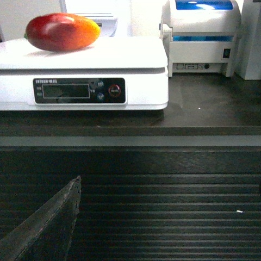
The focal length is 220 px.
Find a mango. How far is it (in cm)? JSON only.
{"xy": [62, 32], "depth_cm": 33.6}
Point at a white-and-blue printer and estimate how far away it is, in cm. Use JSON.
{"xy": [200, 38], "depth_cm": 50.6}
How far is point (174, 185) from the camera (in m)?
0.37
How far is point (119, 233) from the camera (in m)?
0.42
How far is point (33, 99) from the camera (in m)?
0.32
